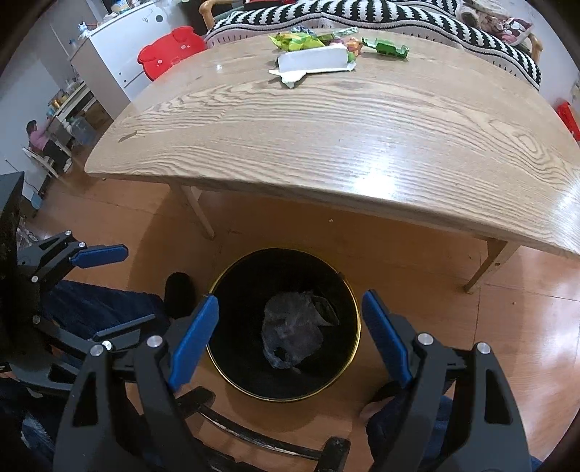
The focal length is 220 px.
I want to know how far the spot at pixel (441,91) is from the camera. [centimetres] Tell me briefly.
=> 19.5 centimetres, roughly.
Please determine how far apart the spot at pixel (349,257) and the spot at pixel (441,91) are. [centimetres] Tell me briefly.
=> Close to 46.1 centimetres.
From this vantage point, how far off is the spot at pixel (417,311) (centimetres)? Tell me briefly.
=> Approximately 48.3 centimetres.
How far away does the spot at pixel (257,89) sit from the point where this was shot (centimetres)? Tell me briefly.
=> Close to 25.2 centimetres.
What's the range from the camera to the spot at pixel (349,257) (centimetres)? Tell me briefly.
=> Close to 58.2 centimetres.
